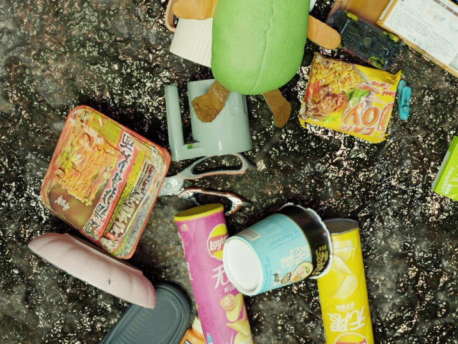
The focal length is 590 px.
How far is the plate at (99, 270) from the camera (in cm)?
80.9
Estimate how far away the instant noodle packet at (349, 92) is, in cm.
81.9
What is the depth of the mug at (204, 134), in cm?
80.7
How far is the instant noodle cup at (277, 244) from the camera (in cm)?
79.1
